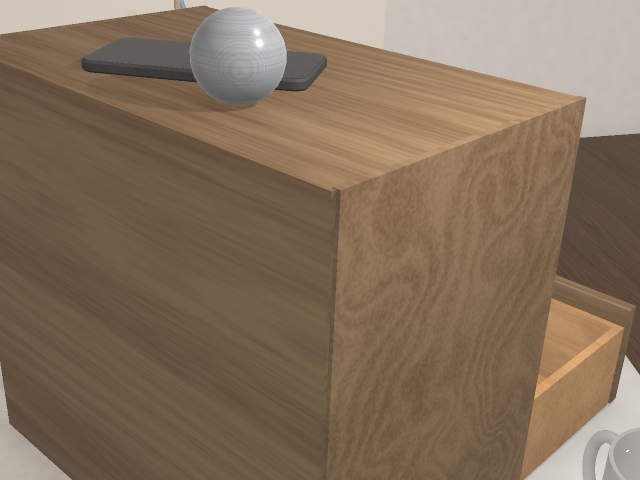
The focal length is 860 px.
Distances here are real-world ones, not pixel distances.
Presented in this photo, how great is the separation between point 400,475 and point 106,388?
0.227 m

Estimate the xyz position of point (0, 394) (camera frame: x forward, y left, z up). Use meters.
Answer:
(0.827, 0.308, -0.149)

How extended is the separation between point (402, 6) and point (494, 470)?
9.857ft

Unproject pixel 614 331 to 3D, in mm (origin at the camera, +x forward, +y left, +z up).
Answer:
(792, -272, -85)

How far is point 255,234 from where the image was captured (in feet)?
1.479

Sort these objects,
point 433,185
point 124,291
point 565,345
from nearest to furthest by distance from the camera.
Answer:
1. point 433,185
2. point 124,291
3. point 565,345

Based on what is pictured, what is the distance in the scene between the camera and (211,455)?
21.64 inches

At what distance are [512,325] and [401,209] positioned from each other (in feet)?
0.617

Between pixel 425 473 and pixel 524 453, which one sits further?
pixel 524 453

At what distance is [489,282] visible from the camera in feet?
1.786

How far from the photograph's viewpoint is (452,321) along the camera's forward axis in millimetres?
525

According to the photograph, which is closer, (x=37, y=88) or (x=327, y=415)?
(x=327, y=415)

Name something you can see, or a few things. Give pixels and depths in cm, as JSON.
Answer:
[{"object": "ball", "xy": [238, 56], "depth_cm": 48.2}]

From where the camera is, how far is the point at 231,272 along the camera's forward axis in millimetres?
476

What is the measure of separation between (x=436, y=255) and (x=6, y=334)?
0.418 metres

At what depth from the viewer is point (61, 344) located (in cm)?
65.8

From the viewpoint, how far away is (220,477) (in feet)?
1.805

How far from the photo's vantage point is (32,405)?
73.5 cm
